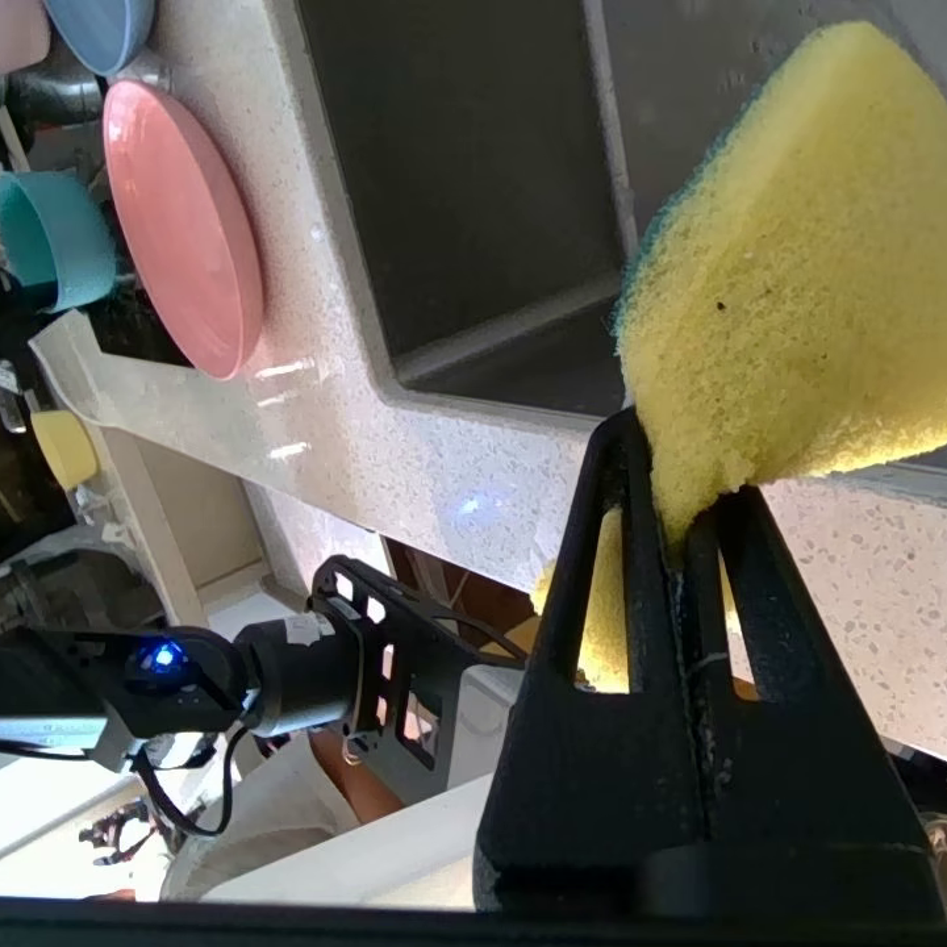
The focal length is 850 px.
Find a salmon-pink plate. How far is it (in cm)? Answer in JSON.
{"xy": [183, 215], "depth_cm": 57.3}
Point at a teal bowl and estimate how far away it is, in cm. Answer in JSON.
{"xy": [54, 232], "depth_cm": 66.8}
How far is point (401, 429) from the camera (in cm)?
50.2
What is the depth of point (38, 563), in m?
1.300
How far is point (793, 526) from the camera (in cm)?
30.3
